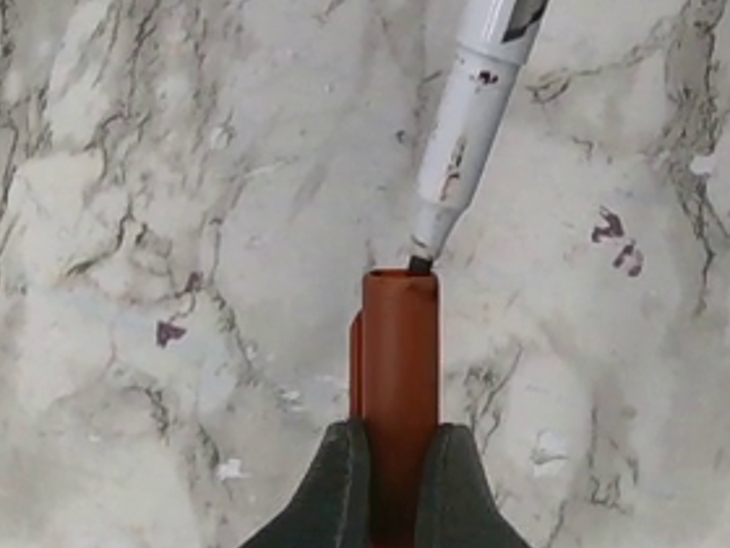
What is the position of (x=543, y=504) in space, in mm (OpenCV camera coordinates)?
(52, 67, 289)

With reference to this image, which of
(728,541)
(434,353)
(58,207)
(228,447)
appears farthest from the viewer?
(58,207)

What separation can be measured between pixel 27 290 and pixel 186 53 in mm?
89

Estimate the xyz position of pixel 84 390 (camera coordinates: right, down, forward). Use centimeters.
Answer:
(-8.5, 3.6, 31.9)

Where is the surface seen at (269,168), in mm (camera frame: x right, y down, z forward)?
(-29, -32, 319)

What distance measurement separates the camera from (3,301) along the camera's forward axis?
1.076ft

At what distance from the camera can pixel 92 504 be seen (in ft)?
1.029

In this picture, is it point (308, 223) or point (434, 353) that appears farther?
point (308, 223)

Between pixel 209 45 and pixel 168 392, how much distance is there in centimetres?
10.9

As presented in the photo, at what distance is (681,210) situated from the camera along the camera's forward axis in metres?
0.294

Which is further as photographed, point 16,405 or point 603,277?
point 16,405

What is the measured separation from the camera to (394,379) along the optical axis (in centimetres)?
14.0

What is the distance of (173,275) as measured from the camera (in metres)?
0.319

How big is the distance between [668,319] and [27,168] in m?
0.204

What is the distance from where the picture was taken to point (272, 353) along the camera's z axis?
310mm

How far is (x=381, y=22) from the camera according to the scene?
1.046ft

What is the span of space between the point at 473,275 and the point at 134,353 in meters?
0.106

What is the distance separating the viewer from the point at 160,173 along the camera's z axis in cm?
32.5

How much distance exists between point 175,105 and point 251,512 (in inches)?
5.02

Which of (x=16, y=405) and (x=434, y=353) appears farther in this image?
(x=16, y=405)

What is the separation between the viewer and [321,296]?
12.20 inches

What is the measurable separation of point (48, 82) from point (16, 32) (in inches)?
0.80

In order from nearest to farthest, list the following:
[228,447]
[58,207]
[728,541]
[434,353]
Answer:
[434,353] < [728,541] < [228,447] < [58,207]
